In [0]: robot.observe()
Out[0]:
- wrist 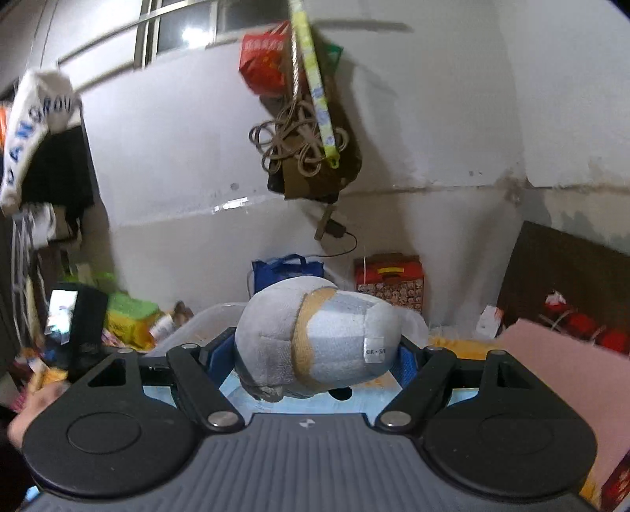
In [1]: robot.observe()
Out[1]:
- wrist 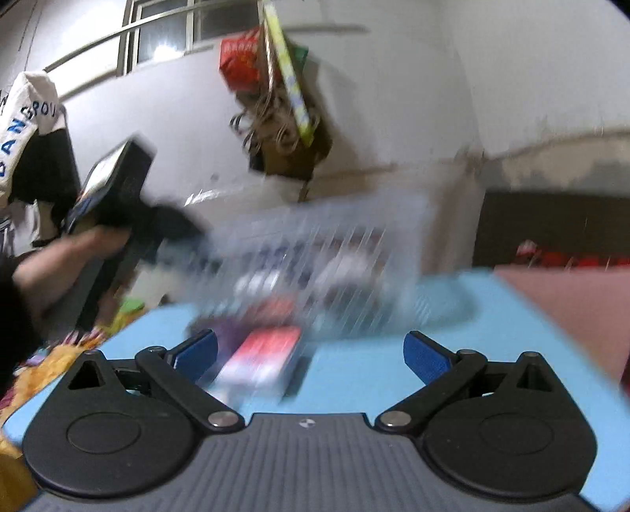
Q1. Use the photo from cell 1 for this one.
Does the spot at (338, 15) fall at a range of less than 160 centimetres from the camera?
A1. yes

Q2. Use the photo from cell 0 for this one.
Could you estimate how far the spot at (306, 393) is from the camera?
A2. approximately 11.6 centimetres

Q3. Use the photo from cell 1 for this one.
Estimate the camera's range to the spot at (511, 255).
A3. approximately 93.6 centimetres

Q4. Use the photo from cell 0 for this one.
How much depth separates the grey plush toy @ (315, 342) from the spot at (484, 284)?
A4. approximately 97.5 centimetres

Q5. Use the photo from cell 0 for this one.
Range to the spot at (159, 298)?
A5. approximately 113.0 centimetres

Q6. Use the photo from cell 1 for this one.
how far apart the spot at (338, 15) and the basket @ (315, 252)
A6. approximately 130.2 centimetres

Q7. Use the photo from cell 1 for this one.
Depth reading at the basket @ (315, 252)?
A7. approximately 24.1 centimetres

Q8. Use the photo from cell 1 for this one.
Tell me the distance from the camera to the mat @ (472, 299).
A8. approximately 30.9 centimetres

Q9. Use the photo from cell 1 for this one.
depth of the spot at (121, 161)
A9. approximately 19.6 centimetres

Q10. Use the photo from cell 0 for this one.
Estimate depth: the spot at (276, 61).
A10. approximately 72.5 centimetres

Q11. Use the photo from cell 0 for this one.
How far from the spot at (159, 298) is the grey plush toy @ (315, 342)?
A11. approximately 121.7 centimetres

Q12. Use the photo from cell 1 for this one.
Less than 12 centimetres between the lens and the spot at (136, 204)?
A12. no

